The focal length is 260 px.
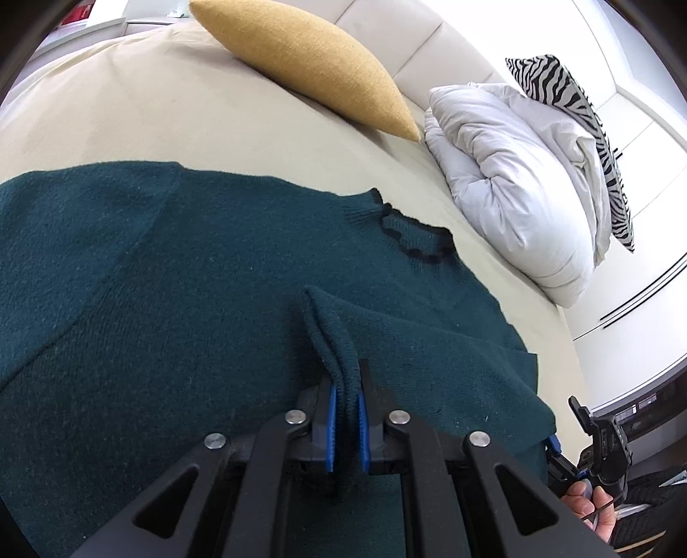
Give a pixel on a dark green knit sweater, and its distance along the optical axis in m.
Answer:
[171,279], 0.095 m

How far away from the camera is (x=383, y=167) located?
0.304m

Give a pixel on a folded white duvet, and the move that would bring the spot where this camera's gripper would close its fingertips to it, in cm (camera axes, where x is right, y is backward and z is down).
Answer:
[515, 180], offset (29.2, -21.5, -23.3)

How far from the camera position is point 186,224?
110mm

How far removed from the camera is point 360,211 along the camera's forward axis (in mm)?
188

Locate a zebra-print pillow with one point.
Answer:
(571,107)

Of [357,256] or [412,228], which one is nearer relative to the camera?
[357,256]

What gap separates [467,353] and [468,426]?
0.060 metres

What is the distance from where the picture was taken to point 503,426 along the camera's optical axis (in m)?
0.185

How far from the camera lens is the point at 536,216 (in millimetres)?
343

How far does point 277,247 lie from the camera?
139 millimetres

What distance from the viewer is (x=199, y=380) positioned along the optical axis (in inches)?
3.43

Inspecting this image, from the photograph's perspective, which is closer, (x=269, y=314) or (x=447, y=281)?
(x=269, y=314)

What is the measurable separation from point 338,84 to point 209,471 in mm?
409

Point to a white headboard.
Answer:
(412, 34)

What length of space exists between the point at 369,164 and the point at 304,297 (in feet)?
0.725

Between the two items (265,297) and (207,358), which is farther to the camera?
(265,297)

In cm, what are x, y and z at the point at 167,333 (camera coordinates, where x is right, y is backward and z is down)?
(-6.9, -8.6, 1.4)

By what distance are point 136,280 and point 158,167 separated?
7.7 cm

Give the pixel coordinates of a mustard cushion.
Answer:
(309, 64)

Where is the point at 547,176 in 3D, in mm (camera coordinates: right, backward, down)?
(366, -329, -216)

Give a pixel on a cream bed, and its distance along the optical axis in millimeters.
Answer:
[150,120], 124 millimeters

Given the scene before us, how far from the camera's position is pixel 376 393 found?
0.305 ft
